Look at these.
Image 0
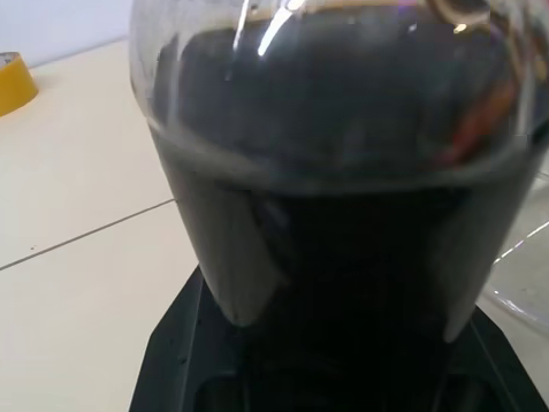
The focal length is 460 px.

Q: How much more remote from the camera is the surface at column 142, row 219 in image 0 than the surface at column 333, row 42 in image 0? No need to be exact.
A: 18cm
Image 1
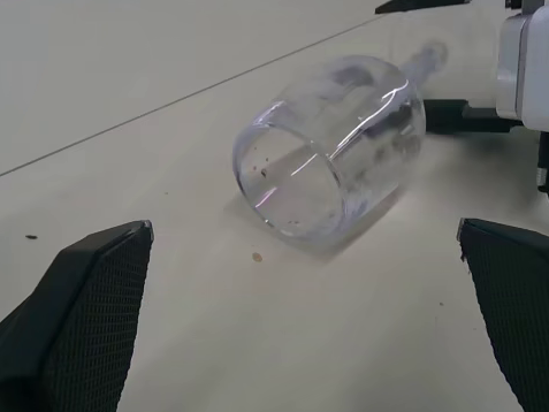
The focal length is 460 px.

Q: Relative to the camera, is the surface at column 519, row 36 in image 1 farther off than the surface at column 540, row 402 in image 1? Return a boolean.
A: true
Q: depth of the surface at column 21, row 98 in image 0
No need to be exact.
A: 43cm
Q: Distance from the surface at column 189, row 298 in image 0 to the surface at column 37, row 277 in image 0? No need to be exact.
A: 18cm
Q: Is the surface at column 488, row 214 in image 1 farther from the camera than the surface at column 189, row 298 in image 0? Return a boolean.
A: true
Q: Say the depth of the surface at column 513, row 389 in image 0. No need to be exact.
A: 6cm
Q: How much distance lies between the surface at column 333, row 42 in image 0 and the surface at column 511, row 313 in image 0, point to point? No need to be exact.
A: 13cm
